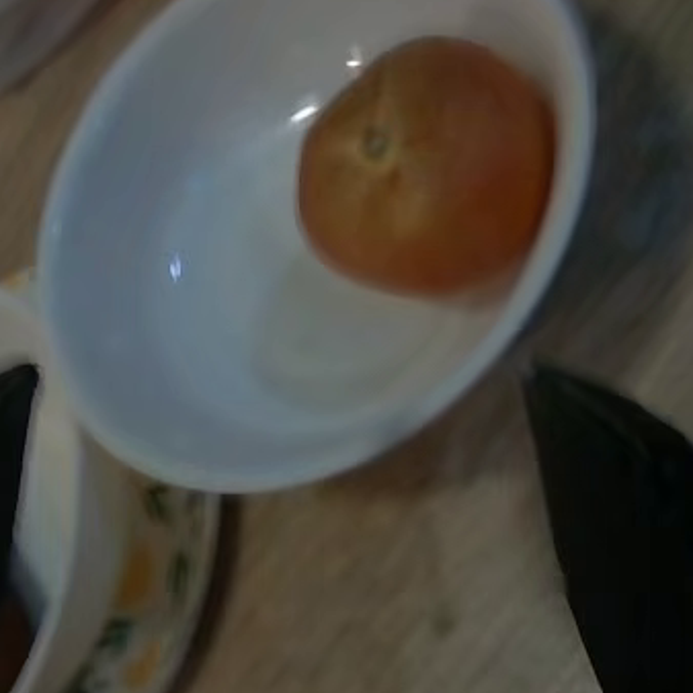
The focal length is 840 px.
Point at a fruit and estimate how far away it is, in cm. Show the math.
Location: (427, 165)
Edges: (398, 294), (455, 40)
Apparent size = sqrt((455 - 398)^2 + (294 - 40)^2) = 260 px
Physical size: about 5.9 cm
Distance from the camera = focal length * physical size / apparent size = 840 * 5.9 / 260 = 19.1 cm
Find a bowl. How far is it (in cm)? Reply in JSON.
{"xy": [162, 275], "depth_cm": 25.7}
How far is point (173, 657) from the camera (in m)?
0.223
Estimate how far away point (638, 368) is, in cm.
18.5
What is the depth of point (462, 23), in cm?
21.1
